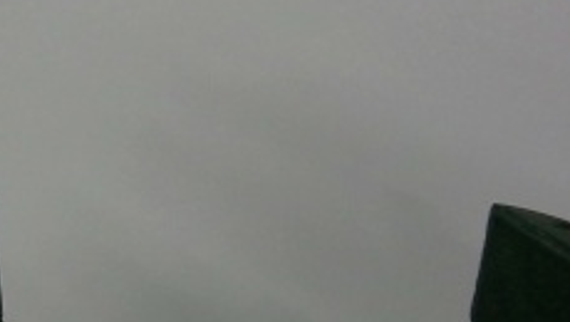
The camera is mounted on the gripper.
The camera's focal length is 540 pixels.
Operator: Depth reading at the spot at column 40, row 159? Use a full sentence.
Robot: The distance from the camera to the spot at column 40, row 159 comes out to 15.0 centimeters.
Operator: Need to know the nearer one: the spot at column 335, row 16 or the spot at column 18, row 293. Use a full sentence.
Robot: For the spot at column 335, row 16 versus the spot at column 18, row 293, closer to the camera is the spot at column 18, row 293.
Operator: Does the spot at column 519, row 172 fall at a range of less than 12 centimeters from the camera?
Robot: No.
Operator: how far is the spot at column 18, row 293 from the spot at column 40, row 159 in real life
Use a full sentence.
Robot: The direct distance between the spot at column 40, row 159 and the spot at column 18, row 293 works out to 4.2 centimeters.
